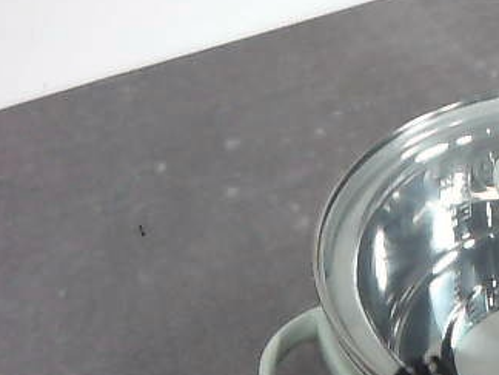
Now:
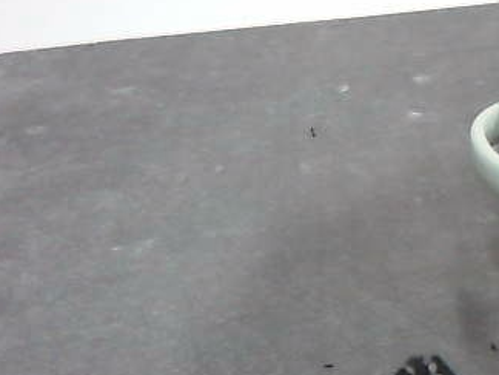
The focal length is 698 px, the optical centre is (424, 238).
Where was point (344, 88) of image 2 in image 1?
[161, 167]
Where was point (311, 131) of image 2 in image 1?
[140, 230]
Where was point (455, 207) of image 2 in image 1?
[280, 298]
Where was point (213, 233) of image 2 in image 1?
[75, 372]
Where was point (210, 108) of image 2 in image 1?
[37, 216]
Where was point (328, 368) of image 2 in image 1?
out of view
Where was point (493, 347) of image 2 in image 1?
out of view
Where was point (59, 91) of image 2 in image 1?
out of view
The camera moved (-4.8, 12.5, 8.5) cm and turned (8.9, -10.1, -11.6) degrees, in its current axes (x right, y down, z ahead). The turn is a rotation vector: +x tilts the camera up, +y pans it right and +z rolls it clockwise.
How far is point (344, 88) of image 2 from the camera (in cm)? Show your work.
In image 1: (161, 167)
Lens distortion: small
Without the rotation = (161, 167) rotated by (-8.9, 10.1, 11.6) degrees = (303, 239)
Shift in y = 239 − 88 = 151 px
Pixels from centre = 239 − 238 = 1 px
Depth = (focal length × move down − pixels from centre × move ahead) / shift = (698 × 12.5 − 1 × 8.5) / 151 = (8725 − 8.5) / 151 = 8716.5 / 151 = 57.7 cm
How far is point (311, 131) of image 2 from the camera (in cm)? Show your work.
In image 1: (140, 230)
Lens distortion: small
Without the rotation = (140, 230) rotated by (-8.9, 10.1, 11.6) degrees = (270, 294)
Shift in y = 294 − 131 = 163 px
Pixels from centre = 294 − 238 = 56 px
Depth = (focal length × move down − pixels from centre × move ahead) / shift = (698 × 12.5 − 56 × 8.5) / 163 = (8725 − 476) / 163 = 8249 / 163 = 50.6 cm
